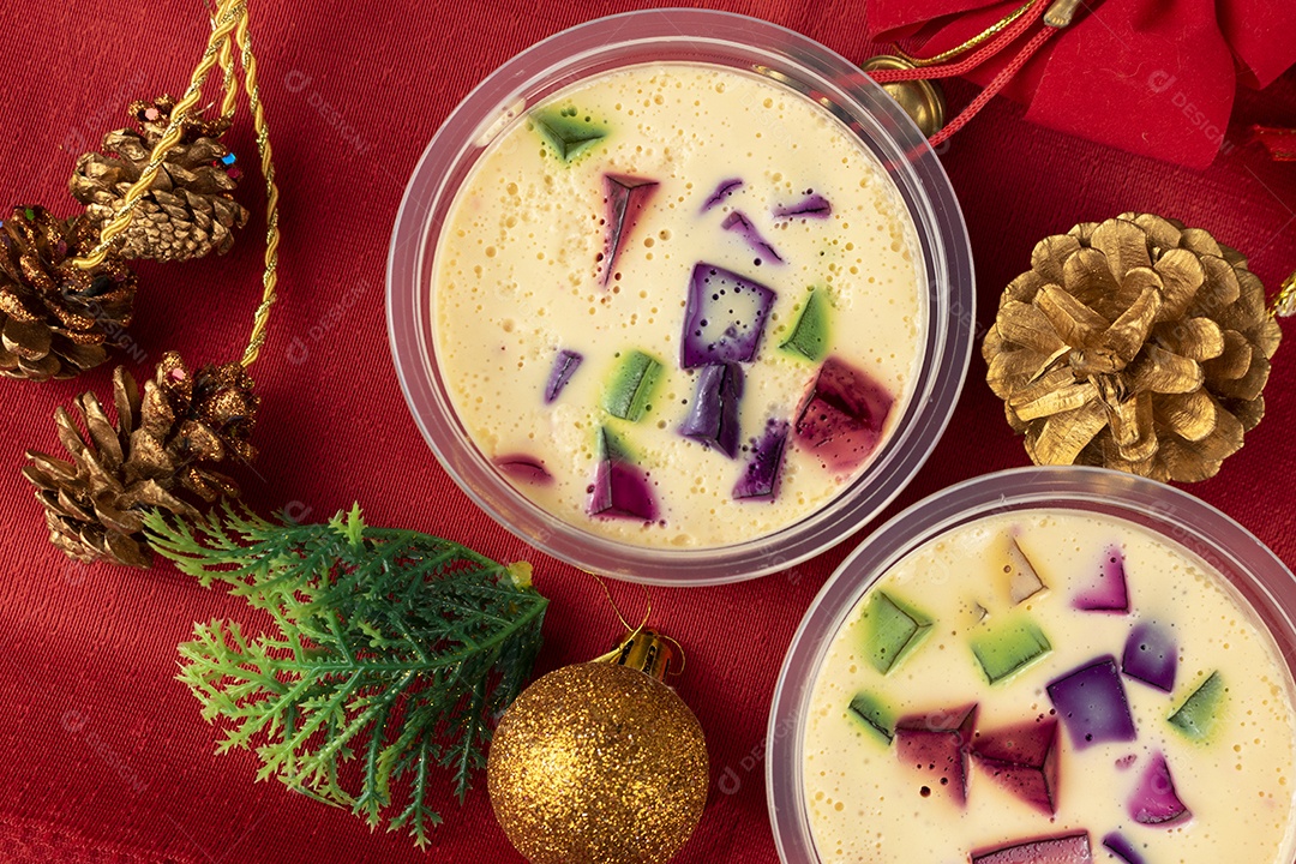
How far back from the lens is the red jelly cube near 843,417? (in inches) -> 11.1 inches
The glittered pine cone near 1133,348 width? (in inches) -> 2.0 inches
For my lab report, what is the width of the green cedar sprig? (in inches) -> 2.0 inches
